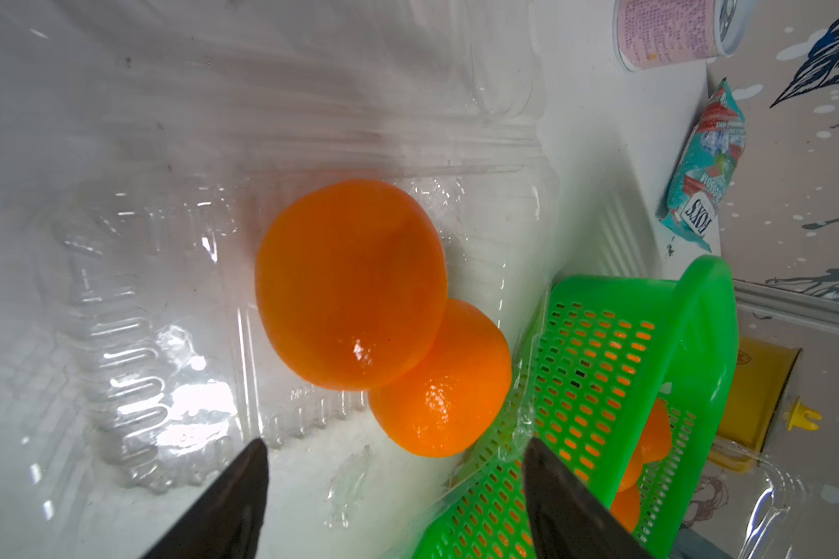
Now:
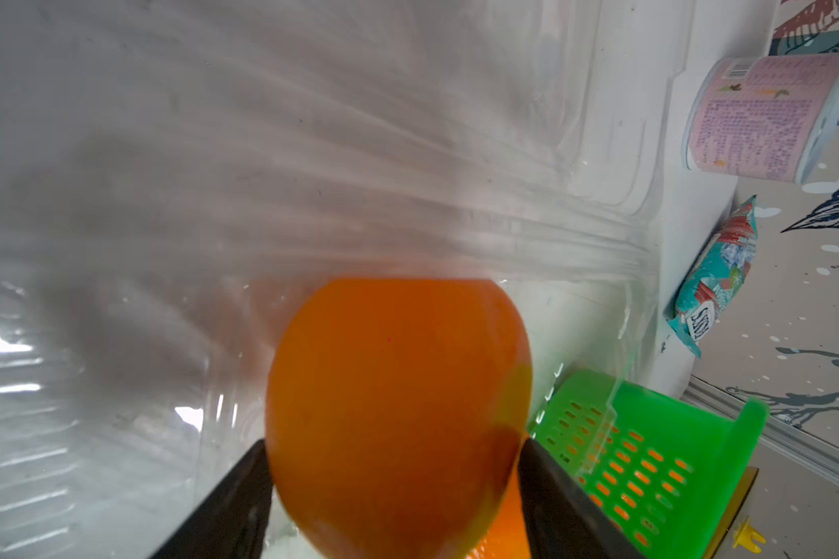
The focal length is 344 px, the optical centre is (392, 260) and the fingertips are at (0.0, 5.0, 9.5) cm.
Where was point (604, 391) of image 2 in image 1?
[583, 287]
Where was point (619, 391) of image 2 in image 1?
[597, 283]
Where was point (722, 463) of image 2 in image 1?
[671, 310]
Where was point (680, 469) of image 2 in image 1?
[645, 329]
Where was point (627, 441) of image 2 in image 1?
[602, 320]
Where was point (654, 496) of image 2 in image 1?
[625, 356]
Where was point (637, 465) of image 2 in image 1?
[611, 336]
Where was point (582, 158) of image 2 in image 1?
[478, 86]
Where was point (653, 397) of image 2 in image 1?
[626, 281]
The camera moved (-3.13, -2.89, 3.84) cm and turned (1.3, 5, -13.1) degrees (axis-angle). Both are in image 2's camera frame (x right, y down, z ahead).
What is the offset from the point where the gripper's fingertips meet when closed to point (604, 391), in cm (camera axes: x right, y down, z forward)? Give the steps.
In image 1: (583, 287)
Lens distortion: small
Without the rotation = (583, 287) rotated by (-1.3, -5, 13.1) degrees = (535, 331)
Parallax in x = 535 - 604 = -69 px
Pixels from centre = 535 - 392 = 143 px
Depth = (focal length * move right - pixels from centre * move ahead) / parallax = (344 * (-3.13) - 143 * 3.84) / (-69) = (-1076.72 - 549.12) / (-69) = -1625.84 / (-69) = 23.6 cm
Right of the camera ~ 14.5 cm
Down from the camera ~ 8.5 cm
From the fingertips = (right, down, depth) - fingertips = (14.5, 8.5, 23.6) - (0.0, 5.0, 9.5) = (14.5, 3.5, 14.1) cm
If I closed now, would that point be between the fingertips? no
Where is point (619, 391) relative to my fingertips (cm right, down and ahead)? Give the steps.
In image 1: (597, 283)
Lens distortion: small
Without the rotation = (597, 283) rotated by (-1.3, -5, 13.1) degrees = (548, 330)
Parallax in x = 548 - 619 = -71 px
Pixels from centre = 548 - 392 = 156 px
Depth = (focal length * move right - pixels from centre * move ahead) / parallax = (344 * (-3.13) - 156 * 3.84) / (-71) = (-1076.72 - 599.04) / (-71) = -1675.76 / (-71) = 23.6 cm
Right of the camera ~ 15.6 cm
Down from the camera ~ 8.5 cm
From the fingertips = (right, down, depth) - fingertips = (15.6, 8.5, 23.6) - (0.0, 5.0, 9.5) = (15.6, 3.5, 14.1) cm
If I closed now, would that point be between the fingertips? no
